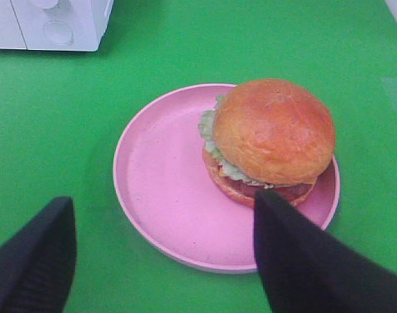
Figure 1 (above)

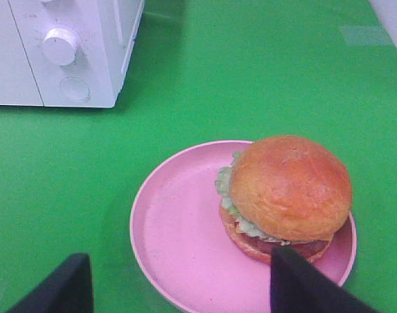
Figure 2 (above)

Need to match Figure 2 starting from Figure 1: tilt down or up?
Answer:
up
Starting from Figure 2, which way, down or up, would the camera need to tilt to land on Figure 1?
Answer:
down
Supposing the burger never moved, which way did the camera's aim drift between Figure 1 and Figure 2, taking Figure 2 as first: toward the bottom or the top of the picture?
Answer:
the bottom
